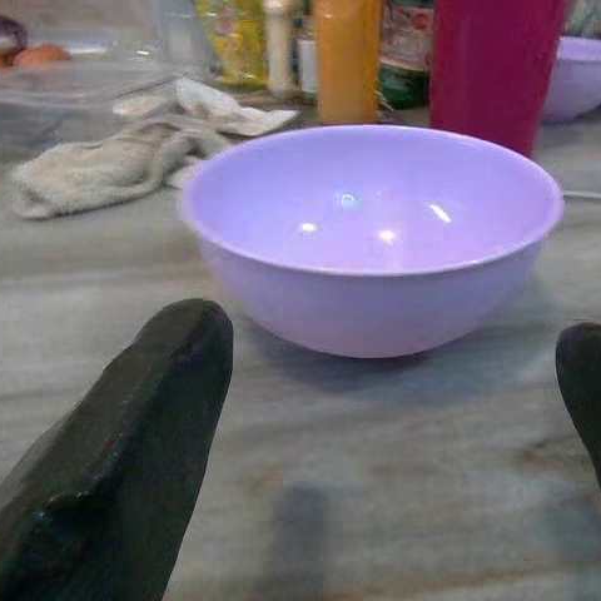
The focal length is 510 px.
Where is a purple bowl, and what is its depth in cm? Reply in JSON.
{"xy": [369, 231], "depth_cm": 23.9}
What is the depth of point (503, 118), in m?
0.354
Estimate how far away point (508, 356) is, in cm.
20.1
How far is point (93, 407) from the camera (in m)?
0.064
